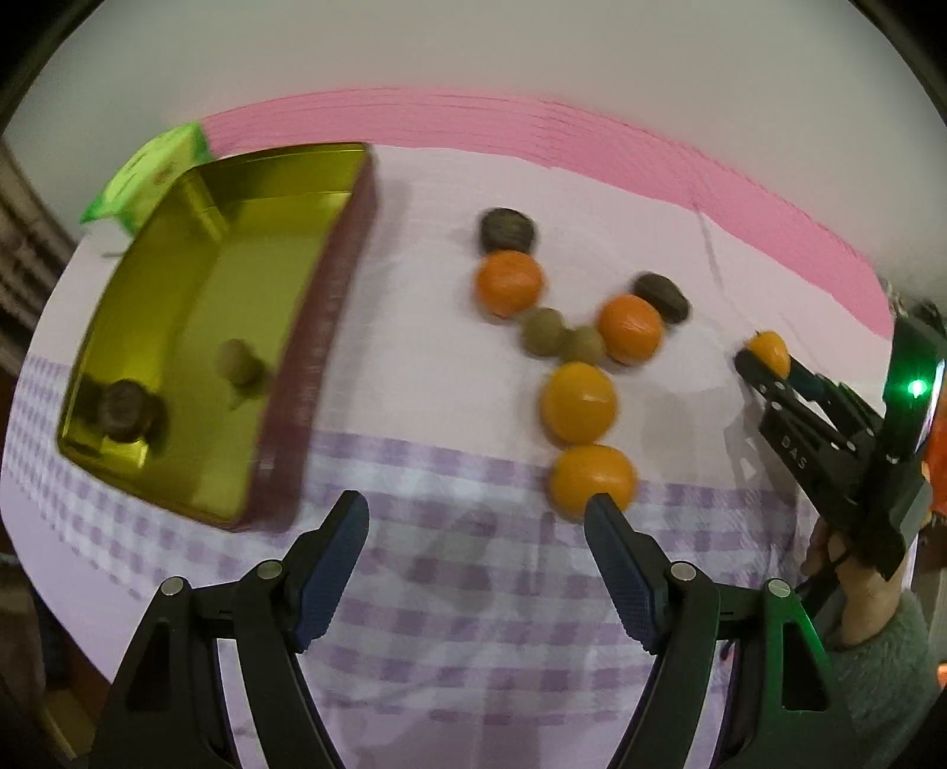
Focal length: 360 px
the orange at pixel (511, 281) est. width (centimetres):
3.6
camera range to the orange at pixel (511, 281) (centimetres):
18.3
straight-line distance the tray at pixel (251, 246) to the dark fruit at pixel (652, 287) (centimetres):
27.2
